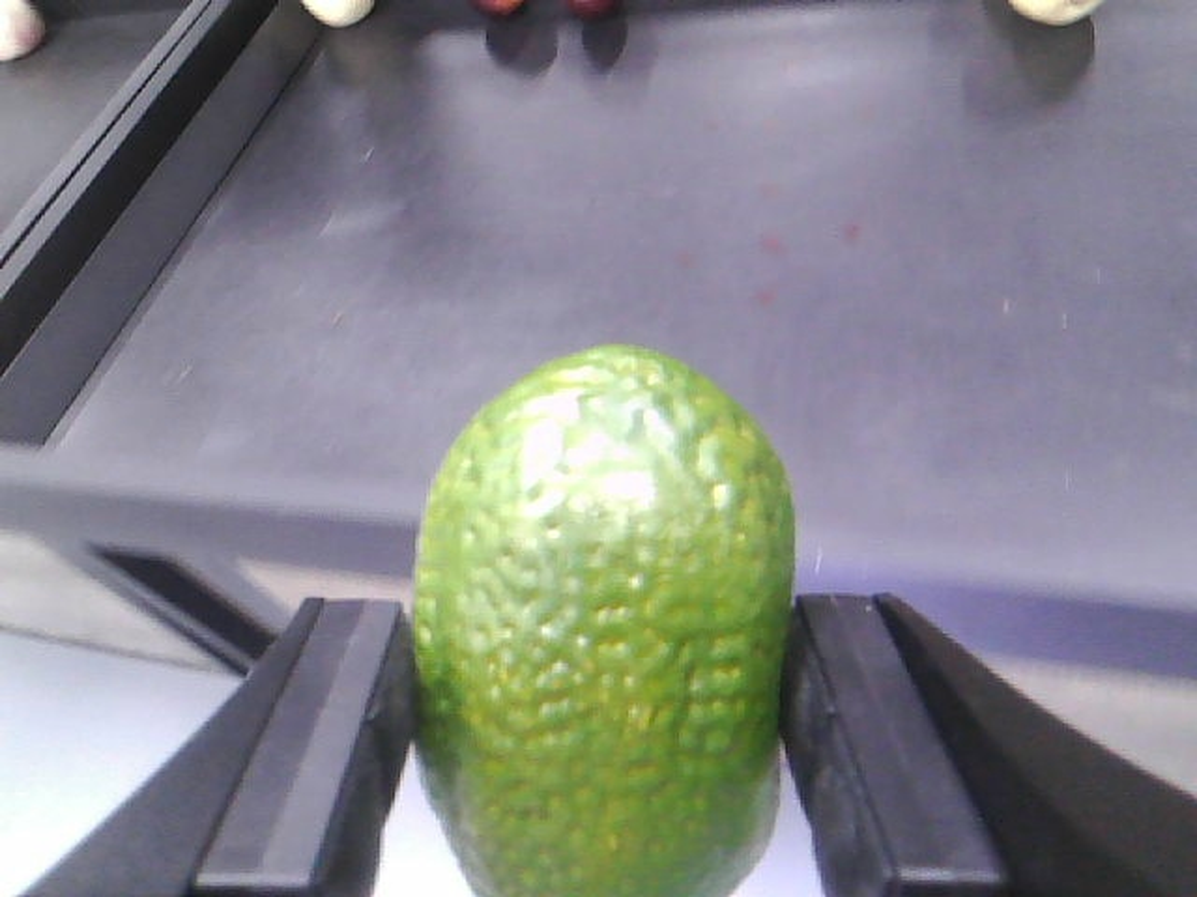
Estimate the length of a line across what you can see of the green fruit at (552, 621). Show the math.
Real size ≈ 4.7 cm
Edge pixels: (416, 621), (786, 621)
Size in pixels = 786 - 416 = 370 px
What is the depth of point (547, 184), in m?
0.759
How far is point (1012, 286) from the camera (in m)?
0.581
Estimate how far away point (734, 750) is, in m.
0.112
